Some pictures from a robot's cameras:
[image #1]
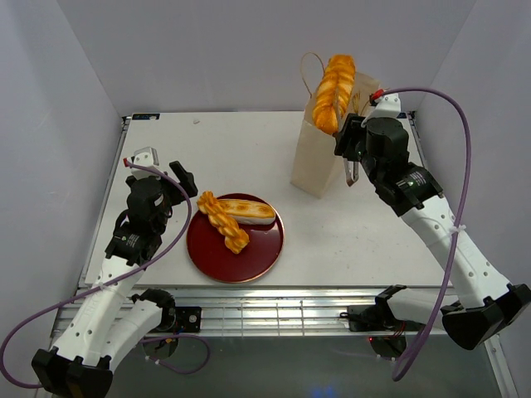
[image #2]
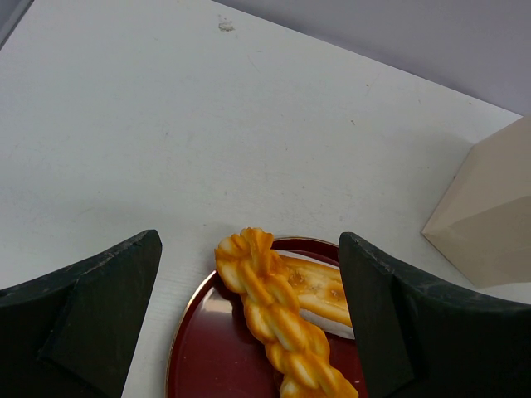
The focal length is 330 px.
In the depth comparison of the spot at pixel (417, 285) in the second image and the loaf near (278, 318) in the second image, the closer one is the spot at pixel (417, 285) in the second image.
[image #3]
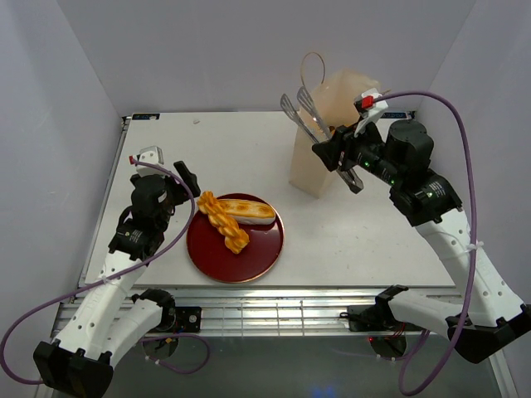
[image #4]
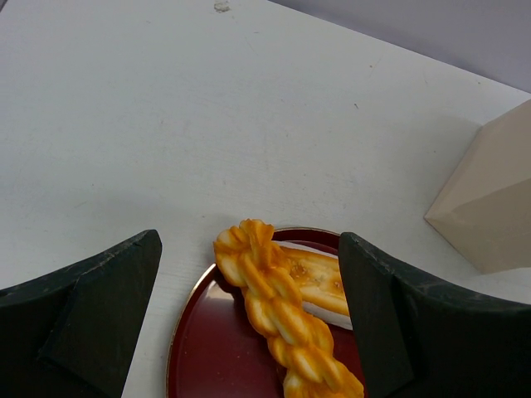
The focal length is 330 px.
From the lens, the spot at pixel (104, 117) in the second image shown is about 42.3 centimeters away.
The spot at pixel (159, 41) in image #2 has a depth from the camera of 49.7 centimeters.
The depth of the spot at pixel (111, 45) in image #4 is 44.3 centimeters.
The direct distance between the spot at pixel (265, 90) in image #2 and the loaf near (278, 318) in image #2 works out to 35.0 centimeters.
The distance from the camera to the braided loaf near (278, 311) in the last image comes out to 31.9 centimeters.
